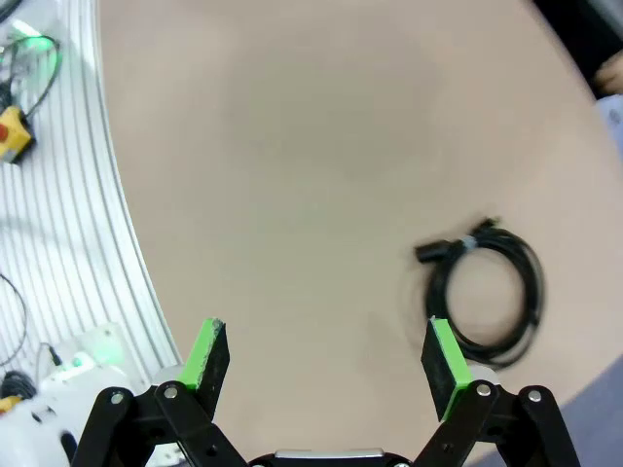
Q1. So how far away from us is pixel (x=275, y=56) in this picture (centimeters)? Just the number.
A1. 34.9

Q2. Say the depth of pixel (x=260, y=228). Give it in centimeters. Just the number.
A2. 33.2

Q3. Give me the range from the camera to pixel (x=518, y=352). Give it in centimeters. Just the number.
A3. 31.7

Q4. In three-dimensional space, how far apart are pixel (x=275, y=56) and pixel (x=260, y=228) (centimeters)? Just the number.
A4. 19.1

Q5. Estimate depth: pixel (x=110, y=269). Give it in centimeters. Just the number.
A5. 47.8

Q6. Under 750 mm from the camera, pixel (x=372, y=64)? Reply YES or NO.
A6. YES

